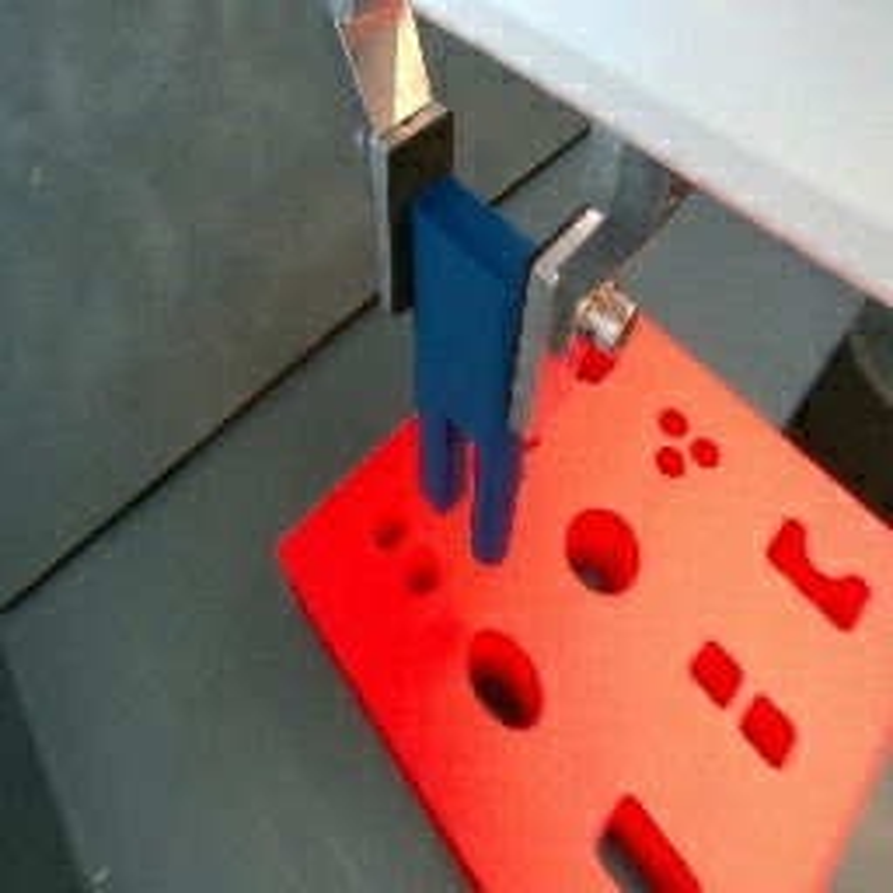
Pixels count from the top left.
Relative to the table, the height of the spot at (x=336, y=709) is 0.0 cm.
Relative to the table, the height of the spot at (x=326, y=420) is 0.0 cm.
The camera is 28.8 cm above the table.
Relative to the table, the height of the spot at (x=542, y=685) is 5.0 cm.
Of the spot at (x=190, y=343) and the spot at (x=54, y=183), the spot at (x=190, y=343) is lower.
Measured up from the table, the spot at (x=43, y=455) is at 3.8 cm.
